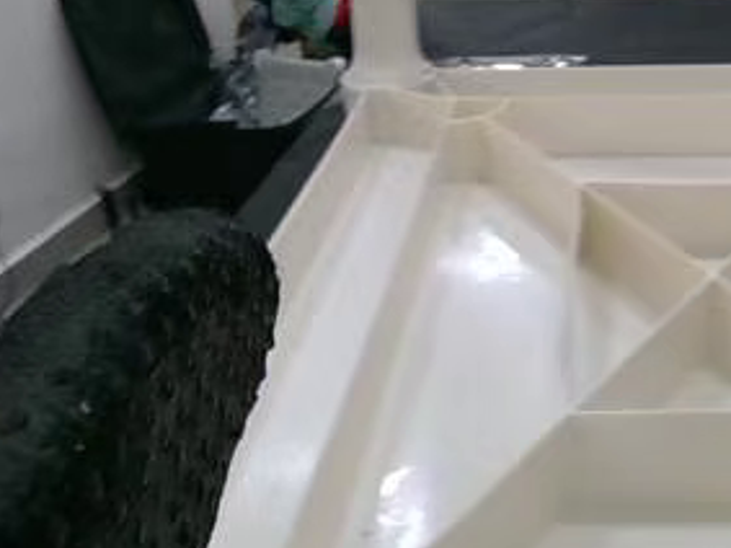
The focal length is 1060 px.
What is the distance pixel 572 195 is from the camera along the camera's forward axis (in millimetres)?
433

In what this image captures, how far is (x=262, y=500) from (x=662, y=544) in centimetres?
10.9

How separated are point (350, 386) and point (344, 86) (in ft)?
0.88

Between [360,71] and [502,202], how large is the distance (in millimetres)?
127

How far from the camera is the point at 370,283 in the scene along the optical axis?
15.90 inches

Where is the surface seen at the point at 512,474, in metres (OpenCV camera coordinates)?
(0.039, 0.052, 0.282)

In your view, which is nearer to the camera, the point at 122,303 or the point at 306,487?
the point at 122,303

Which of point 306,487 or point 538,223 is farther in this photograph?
point 538,223

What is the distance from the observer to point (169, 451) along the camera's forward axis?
0.08m

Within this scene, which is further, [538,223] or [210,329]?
[538,223]

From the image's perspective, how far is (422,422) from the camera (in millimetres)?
347

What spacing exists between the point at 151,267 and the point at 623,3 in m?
0.77

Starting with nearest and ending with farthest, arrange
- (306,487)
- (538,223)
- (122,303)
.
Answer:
(122,303) → (306,487) → (538,223)

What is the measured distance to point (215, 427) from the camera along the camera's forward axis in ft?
0.31

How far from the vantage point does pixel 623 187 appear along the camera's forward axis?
428 mm

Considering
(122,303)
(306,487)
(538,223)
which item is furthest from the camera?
(538,223)

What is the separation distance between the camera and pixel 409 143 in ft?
1.77

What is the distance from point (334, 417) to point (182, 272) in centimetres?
24.6

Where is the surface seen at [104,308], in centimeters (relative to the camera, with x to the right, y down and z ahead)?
(-1.8, 0.2, 8.1)

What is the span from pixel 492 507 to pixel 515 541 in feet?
0.04

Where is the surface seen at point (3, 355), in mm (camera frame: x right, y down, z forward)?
(-24, 5, 77)

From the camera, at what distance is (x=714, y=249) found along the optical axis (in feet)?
1.33

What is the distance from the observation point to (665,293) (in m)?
0.37
